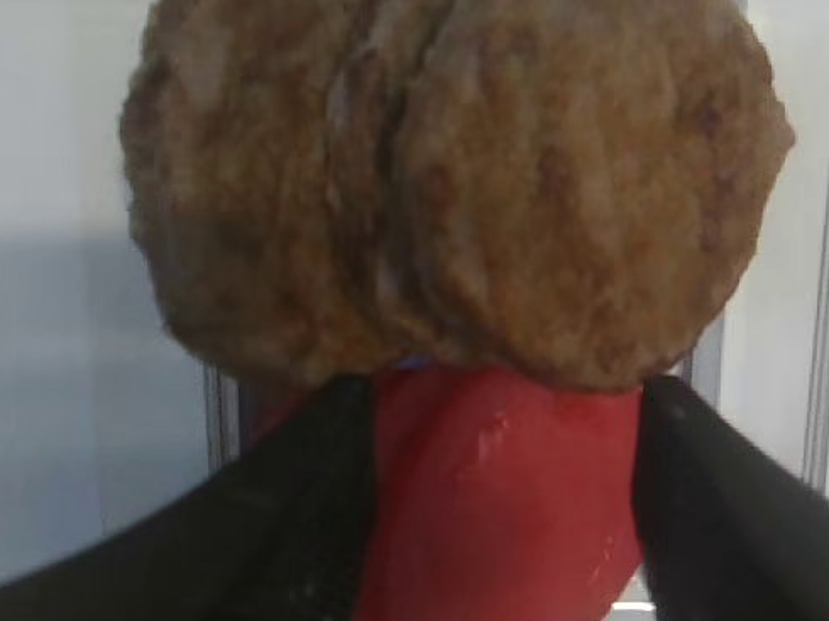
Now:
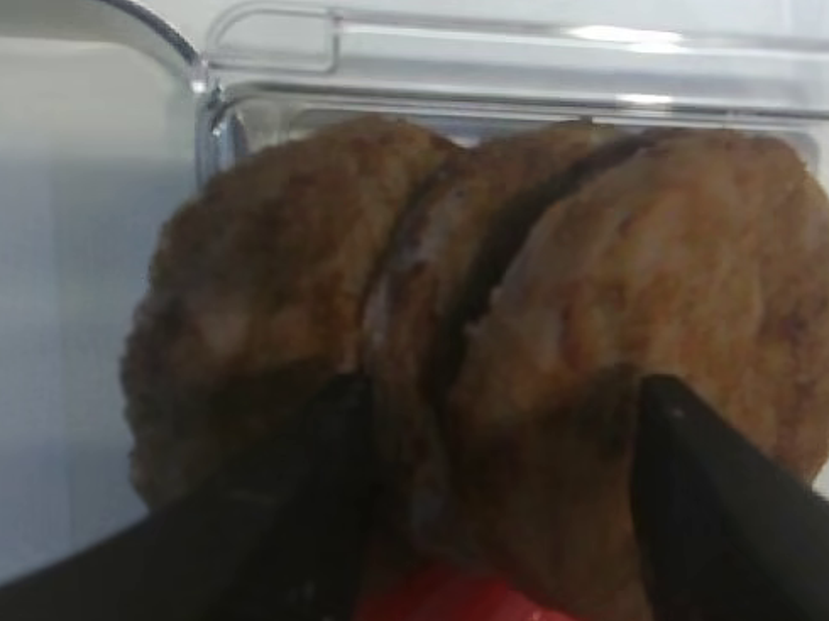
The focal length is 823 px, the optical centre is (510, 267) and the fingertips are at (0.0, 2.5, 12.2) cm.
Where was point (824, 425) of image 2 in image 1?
[748, 222]
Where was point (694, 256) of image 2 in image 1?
[600, 20]
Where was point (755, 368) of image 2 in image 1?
[674, 154]
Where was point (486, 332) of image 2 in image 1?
[421, 83]
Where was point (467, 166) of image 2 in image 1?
out of view
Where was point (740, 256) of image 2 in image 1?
[645, 32]
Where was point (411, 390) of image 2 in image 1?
[369, 164]
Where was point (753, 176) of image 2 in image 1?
out of view
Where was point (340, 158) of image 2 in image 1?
out of view
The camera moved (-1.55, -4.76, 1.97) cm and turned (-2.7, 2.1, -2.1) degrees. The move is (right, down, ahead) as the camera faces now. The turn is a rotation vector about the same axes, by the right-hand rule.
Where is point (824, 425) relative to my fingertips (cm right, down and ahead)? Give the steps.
Match in image 1: (748, 222)
Lens distortion: small
Corrected for the turn = (748, 222) rotated by (2.7, -2.1, 2.1) degrees = (719, 192)
Disparity in y = 192 - 425 = -233 px
Pixels from centre = 192 - 267 = -75 px
Depth = (focal length · move down - pixels from centre · move ahead) / disparity = (823 · (-4.76) - (-75) · 1.97) / (-233) = (-3917.48 - (-147.75)) / (-233) = -3769.73 / (-233) = 16.2 cm
Right of the camera = (x - centre x) · depth / focal length = (824 - 510) · 16.2 / 823 = 6.2 cm
Down from the camera = (y - centre y) · depth / focal length = (425 - 267) · 16.2 / 823 = 3.1 cm
From the fingertips = (right, down, depth) - fingertips = (6.2, 3.1, 16.2) - (0.0, 2.5, 12.2) = (6.2, 0.6, 4.0) cm
Would the fingertips close on that exact spot? no
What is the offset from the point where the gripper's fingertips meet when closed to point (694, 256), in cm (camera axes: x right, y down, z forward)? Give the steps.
Match in image 1: (600, 20)
Lens distortion: small
Corrected for the turn = (600, 20) rotated by (2.7, -2.1, 2.1) degrees = (581, -19)
Disparity in y = -19 - 256 = -275 px
Pixels from centre = -19 - 267 = -286 px
Depth = (focal length · move down - pixels from centre · move ahead) / disparity = (823 · (-4.76) - (-286) · 1.97) / (-275) = (-3917.48 - (-563.42)) / (-275) = -3354.06 / (-275) = 12.2 cm
Right of the camera = (x - centre x) · depth / focal length = (694 - 510) · 12.2 / 823 = 2.7 cm
Down from the camera = (y - centre y) · depth / focal length = (256 - 267) · 12.2 / 823 = -0.2 cm
From the fingertips = (right, down, depth) - fingertips = (2.7, -0.2, 12.2) - (0.0, 2.5, 12.2) = (2.7, -2.7, 0.0) cm
Would the fingertips close on that exact spot? no
